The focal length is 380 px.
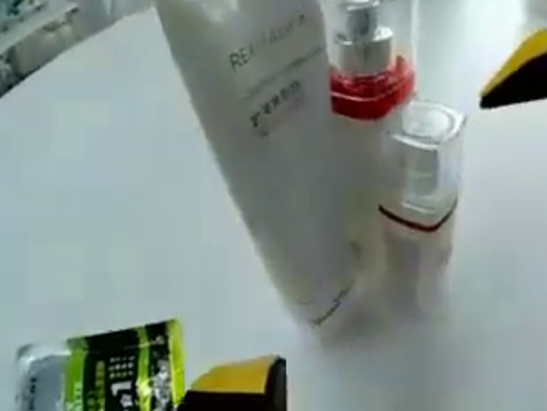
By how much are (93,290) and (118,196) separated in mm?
100

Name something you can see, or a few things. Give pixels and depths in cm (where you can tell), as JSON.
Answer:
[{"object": "matte white tube", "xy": [274, 142], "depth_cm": 11.3}, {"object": "round white table", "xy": [29, 203]}, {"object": "small white pump bottle", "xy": [421, 203], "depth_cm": 13.7}, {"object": "taller red-collared bottle", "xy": [364, 51], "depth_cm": 13.0}]

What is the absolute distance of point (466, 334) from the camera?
183mm

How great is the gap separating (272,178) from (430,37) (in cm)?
47.3

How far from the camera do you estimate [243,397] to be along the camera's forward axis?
9.4cm

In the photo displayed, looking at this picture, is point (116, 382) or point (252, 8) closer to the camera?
point (252, 8)

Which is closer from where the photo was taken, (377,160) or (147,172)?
(377,160)

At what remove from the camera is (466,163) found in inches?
10.91

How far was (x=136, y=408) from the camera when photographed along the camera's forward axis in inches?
7.80

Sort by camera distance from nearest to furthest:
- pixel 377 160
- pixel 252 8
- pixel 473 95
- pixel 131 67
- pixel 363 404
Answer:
pixel 252 8 → pixel 377 160 → pixel 363 404 → pixel 473 95 → pixel 131 67

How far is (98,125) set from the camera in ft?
1.51

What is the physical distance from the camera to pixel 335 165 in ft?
0.47

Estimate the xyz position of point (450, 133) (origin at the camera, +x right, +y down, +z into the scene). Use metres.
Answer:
(0.062, -0.026, 0.124)

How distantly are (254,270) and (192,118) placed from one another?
22.2 centimetres

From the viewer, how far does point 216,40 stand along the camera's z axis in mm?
87

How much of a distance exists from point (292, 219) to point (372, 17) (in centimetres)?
7.8

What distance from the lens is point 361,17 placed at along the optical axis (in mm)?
122

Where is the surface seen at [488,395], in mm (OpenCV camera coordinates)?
(101, 100, 156)
